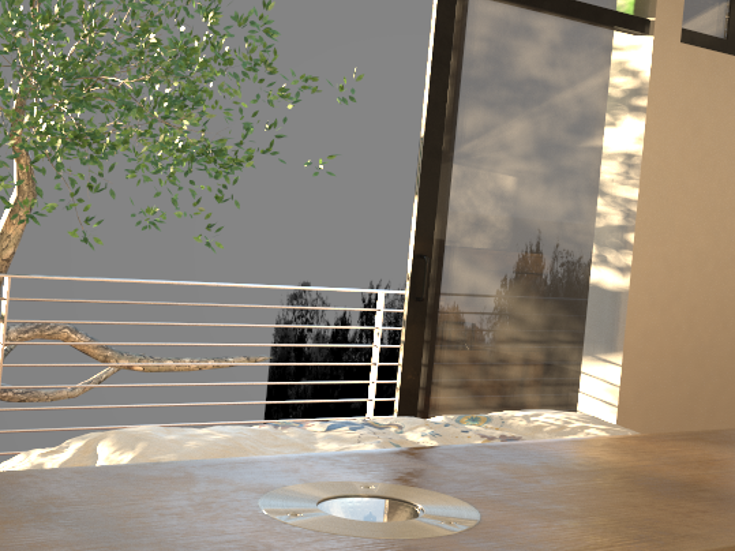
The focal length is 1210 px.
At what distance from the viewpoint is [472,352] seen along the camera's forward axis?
15.0ft

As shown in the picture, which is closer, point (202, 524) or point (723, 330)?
point (202, 524)

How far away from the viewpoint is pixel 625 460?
0.99 m

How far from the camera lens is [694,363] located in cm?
520

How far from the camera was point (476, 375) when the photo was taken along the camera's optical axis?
460cm

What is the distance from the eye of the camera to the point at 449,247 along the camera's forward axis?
4468 mm

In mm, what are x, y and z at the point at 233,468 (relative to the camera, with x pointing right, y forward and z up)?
(-91, 866, -134)

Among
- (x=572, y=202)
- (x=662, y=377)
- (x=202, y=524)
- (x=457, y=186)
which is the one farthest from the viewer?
(x=662, y=377)

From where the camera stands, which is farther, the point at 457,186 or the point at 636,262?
the point at 636,262

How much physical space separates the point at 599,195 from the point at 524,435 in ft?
5.98

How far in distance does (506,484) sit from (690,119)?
4.45m

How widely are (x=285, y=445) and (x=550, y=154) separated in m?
2.16

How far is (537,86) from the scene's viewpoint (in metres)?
4.62

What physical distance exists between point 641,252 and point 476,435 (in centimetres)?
211

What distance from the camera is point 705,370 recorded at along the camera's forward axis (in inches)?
207

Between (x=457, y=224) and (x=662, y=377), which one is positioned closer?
(x=457, y=224)

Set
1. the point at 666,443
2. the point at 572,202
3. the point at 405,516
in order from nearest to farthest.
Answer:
the point at 666,443 → the point at 572,202 → the point at 405,516

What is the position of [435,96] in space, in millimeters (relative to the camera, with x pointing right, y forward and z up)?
(248, 4359, 650)

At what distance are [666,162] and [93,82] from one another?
427 centimetres

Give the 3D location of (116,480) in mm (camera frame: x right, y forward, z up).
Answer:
(-158, 808, -131)

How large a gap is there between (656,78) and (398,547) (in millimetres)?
4489

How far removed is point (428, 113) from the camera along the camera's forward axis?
4.35 meters

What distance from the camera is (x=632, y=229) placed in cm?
494
